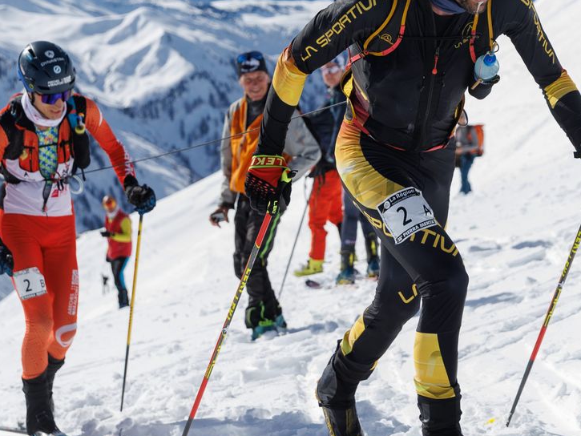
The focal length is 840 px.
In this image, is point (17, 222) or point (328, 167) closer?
point (17, 222)

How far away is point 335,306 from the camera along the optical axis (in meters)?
10.6

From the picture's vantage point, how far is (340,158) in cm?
499

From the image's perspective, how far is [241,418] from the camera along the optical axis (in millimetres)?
6724

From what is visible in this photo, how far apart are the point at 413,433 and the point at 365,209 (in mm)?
1770

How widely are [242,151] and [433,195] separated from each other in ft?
14.7

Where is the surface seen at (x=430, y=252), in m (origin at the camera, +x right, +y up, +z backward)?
(0.73, -0.18, -4.32)

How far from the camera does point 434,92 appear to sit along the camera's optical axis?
15.2 ft

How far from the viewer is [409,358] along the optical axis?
293 inches

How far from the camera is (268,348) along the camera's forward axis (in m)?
8.83

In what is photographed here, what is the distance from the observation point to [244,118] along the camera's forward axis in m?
9.22

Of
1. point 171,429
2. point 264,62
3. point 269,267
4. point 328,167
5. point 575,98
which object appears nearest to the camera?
point 575,98

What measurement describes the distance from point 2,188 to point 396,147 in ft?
11.9

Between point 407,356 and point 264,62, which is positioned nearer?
point 407,356

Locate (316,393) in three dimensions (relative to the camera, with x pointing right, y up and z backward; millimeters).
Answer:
(165, -1094, -5312)

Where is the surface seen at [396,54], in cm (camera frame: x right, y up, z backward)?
(58, 90, -459)

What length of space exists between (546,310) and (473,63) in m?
4.04

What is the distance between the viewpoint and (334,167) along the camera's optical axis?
1161 cm

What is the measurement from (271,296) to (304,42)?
5224 mm

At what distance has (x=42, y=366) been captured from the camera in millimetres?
6974

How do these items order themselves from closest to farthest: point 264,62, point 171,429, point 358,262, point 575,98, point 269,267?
point 575,98 → point 171,429 → point 264,62 → point 358,262 → point 269,267

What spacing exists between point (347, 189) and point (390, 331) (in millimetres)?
862

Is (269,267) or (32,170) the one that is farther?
(269,267)
